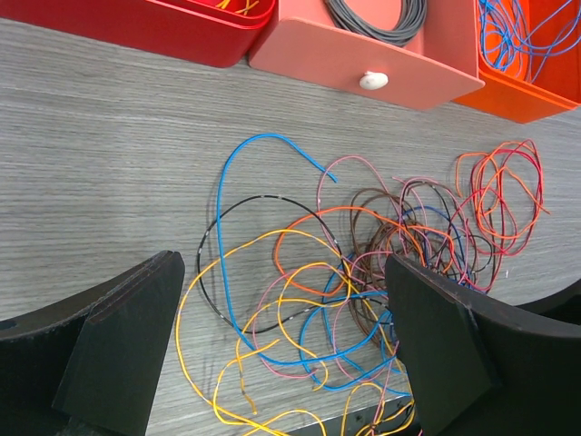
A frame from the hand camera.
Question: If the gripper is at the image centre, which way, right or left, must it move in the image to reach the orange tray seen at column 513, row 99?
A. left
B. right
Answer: B. right

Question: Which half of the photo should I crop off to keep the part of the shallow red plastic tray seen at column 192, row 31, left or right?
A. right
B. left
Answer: A. right

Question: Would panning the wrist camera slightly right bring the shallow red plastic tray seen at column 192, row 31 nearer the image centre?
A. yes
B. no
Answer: B. no

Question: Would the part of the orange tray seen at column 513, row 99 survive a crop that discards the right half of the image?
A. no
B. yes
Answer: A. no

